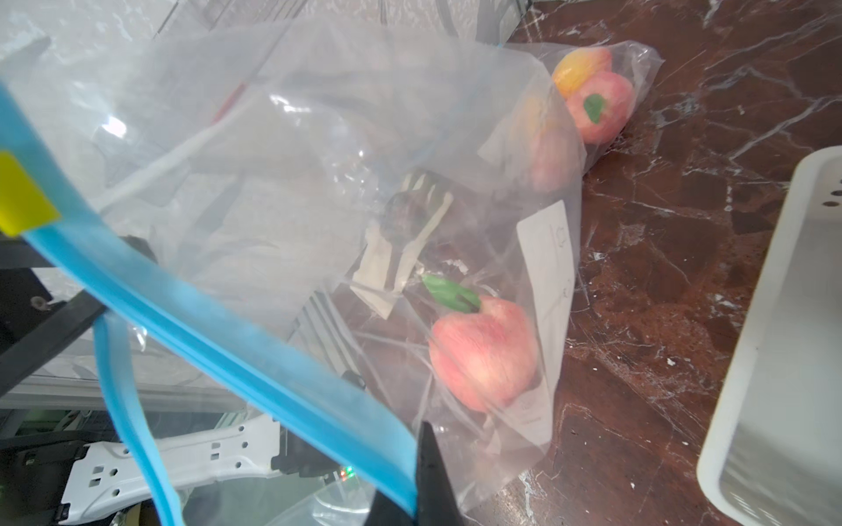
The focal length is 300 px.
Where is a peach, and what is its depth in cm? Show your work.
Pixel: (601, 104)
Edges: (581, 85), (622, 127)
Size in the image = √((622 - 581)² + (127 - 85)²) = 59 px
True size ≈ 7.0 cm
Depth = focal length × true size / size in the image = 300 × 7.0 / 59 = 35.6 cm
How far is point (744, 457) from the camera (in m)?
0.244
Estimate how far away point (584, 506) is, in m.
0.291
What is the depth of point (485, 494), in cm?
34.3
